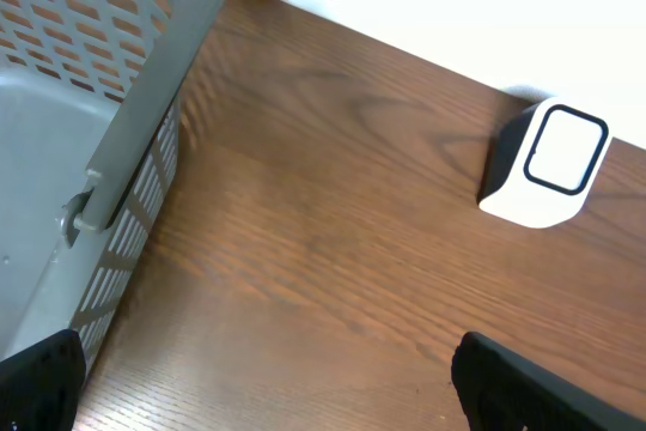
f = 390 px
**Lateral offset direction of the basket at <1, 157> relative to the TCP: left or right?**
left

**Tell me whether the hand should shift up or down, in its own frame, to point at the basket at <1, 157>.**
down

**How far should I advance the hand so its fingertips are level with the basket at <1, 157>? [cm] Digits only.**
30.8

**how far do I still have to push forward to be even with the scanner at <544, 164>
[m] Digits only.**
0.317

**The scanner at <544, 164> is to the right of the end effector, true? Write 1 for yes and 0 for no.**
1

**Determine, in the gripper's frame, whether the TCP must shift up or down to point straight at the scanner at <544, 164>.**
down

